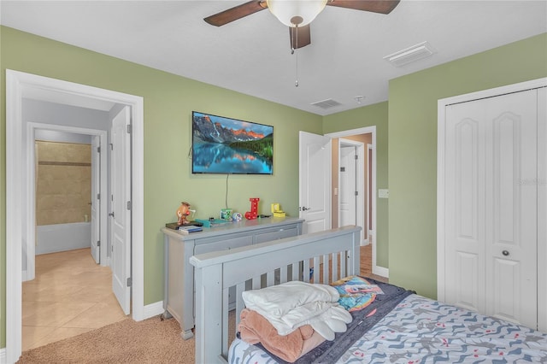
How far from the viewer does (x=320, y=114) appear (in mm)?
4383

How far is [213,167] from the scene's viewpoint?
3055mm

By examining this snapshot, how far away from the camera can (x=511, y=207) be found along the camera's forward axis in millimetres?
2160

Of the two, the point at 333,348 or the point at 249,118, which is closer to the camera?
the point at 333,348

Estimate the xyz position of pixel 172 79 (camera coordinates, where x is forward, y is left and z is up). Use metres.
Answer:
(2.78, 1.04, 1.06)

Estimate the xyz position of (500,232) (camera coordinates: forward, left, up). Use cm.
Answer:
(221, -186, -42)

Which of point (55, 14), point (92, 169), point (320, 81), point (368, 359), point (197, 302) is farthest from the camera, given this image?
point (92, 169)

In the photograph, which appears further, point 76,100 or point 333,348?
point 76,100

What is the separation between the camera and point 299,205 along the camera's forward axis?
3.74 m

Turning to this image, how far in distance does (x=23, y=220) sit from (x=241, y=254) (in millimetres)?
3779

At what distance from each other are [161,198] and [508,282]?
3139 mm

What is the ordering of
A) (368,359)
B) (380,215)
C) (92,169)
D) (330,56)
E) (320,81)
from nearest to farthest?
(368,359)
(330,56)
(320,81)
(380,215)
(92,169)

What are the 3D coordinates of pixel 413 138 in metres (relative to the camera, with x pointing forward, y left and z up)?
(2.72, -1.41, 0.44)

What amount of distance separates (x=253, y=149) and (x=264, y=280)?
5.21ft

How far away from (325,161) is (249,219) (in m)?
1.59

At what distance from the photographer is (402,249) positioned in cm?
283

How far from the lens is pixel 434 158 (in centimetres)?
258

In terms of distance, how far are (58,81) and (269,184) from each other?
2.43m

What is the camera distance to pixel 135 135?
8.36ft

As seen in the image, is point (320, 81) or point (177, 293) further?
point (320, 81)

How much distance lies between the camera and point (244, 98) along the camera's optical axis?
340 cm

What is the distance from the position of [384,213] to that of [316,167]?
113 cm

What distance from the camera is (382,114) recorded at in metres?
3.72
